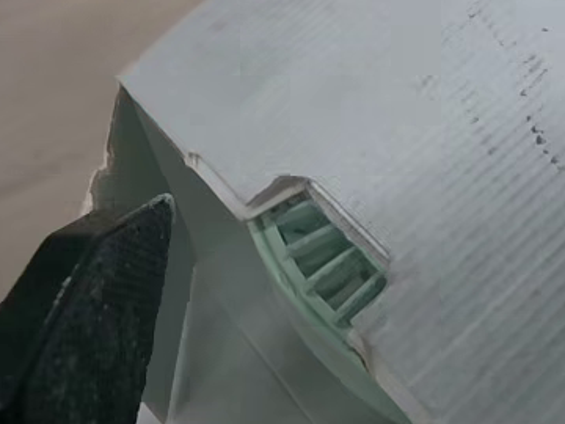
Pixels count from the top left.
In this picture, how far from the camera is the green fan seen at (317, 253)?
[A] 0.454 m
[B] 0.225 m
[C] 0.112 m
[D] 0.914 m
[C] 0.112 m

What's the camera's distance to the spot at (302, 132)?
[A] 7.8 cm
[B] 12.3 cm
[B] 12.3 cm

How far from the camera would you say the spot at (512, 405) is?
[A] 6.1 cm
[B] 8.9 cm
[B] 8.9 cm

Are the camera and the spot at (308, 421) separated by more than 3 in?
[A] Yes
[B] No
[A] Yes

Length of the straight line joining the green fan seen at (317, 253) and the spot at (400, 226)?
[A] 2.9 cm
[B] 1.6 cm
[B] 1.6 cm

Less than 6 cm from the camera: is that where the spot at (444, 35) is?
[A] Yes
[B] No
[B] No

